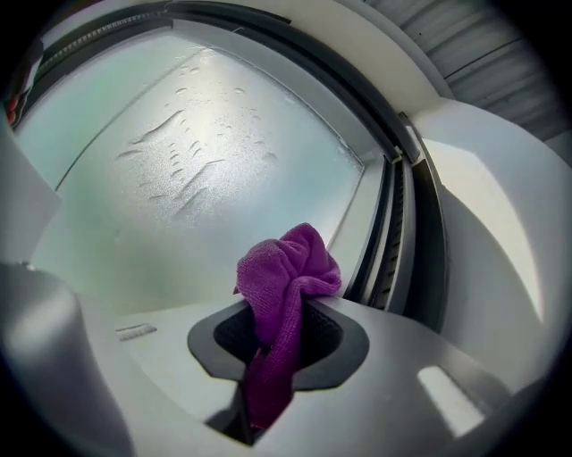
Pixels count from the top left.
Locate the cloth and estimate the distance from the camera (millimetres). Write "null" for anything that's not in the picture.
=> (286, 277), 89 mm
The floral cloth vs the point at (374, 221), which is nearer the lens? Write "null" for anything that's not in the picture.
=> null
